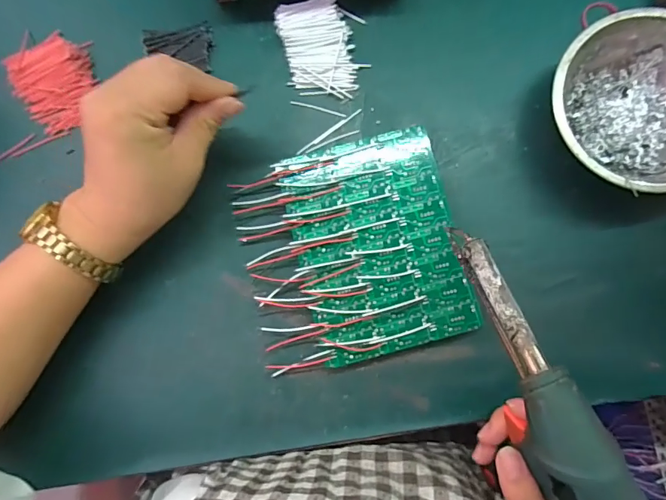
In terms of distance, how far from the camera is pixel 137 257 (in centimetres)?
30.9

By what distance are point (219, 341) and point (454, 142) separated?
232mm

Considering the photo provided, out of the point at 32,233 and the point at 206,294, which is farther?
the point at 206,294

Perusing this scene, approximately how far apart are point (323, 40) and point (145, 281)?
0.740ft

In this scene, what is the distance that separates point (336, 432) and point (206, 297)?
0.442 ft

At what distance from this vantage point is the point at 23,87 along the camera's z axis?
0.333 meters

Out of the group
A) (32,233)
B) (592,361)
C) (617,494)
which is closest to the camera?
(617,494)

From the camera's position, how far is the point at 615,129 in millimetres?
307

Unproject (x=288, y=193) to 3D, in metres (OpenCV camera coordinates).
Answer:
(-0.032, -0.041, 0.310)

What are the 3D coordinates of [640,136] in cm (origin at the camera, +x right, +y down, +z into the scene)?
(22.9, -8.4, 30.6)

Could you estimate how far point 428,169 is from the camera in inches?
12.07

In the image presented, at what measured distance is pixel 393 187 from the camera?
306mm

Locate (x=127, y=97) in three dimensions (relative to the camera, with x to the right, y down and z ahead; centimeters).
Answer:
(-11.0, -8.1, 23.1)

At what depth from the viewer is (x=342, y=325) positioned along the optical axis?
29.6 cm

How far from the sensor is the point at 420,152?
0.308m

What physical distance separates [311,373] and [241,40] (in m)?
0.264

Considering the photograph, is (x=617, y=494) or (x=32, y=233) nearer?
(x=617, y=494)

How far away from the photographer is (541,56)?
1.101 feet

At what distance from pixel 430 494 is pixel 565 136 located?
248 mm

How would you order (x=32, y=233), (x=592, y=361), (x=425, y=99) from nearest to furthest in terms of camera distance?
1. (x=32, y=233)
2. (x=592, y=361)
3. (x=425, y=99)

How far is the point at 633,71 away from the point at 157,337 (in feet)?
1.343

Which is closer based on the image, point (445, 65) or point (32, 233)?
point (32, 233)

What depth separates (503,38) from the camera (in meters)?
0.336
